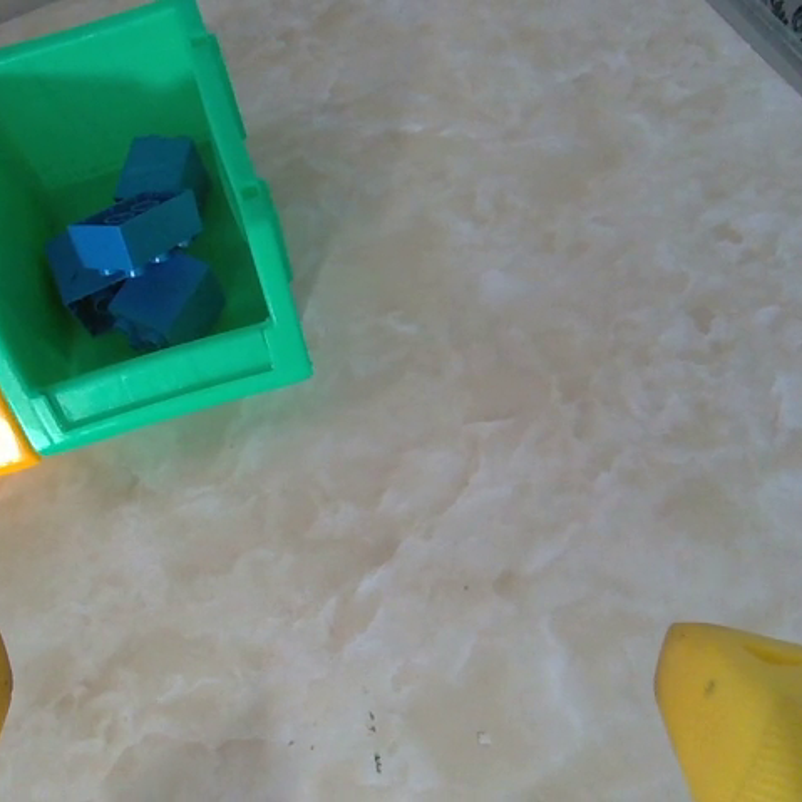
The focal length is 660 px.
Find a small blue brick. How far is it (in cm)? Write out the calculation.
Location: (159, 163)
Edges: (124, 167), (206, 172)
Span in the image = √((206 - 124)² + (172 - 167)²) = 82 px
Physical span ≈ 4.0 cm
Distance = focal length · physical span / span in the image = 660 · 4.0 / 82 = 32.2 cm
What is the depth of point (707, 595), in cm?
25.2
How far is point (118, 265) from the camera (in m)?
0.276
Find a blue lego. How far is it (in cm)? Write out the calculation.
Location: (171, 305)
Edges: (116, 327), (218, 281)
Span in the image = √((218 - 116)² + (327 - 281)²) = 112 px
Physical span ≈ 5.0 cm
Distance = focal length · physical span / span in the image = 660 · 5.0 / 112 = 29.5 cm
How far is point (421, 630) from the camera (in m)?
0.260
